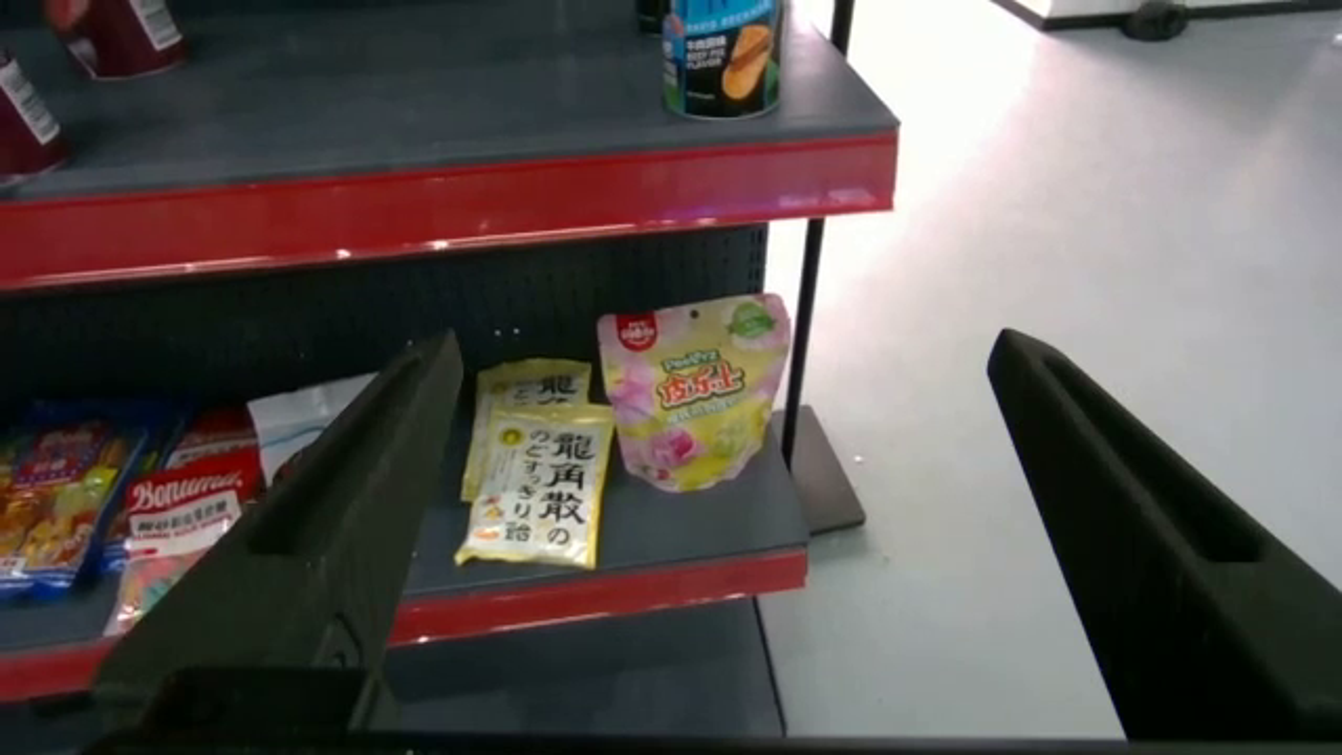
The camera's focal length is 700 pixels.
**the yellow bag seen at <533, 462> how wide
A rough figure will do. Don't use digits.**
twelve centimetres

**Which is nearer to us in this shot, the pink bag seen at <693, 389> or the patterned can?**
the patterned can

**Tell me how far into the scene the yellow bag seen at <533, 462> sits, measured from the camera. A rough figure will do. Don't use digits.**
seventy-two centimetres

